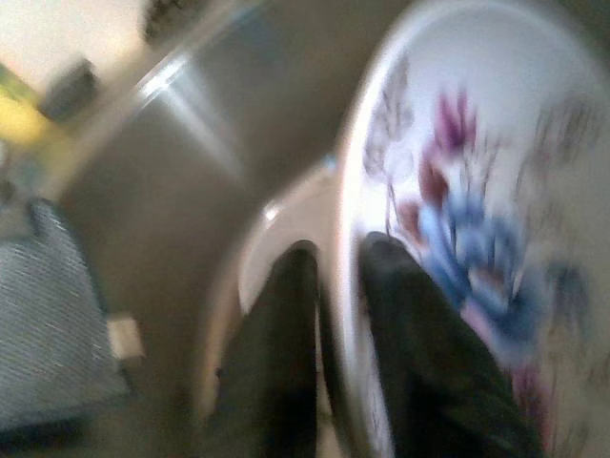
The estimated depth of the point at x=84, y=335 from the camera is 24.1 cm.
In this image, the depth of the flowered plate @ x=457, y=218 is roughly 13.4 cm.
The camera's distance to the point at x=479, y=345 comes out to 6.4 cm.
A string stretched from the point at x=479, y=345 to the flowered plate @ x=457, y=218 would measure 7.8 cm.
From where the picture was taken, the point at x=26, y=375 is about 20.3 cm away.
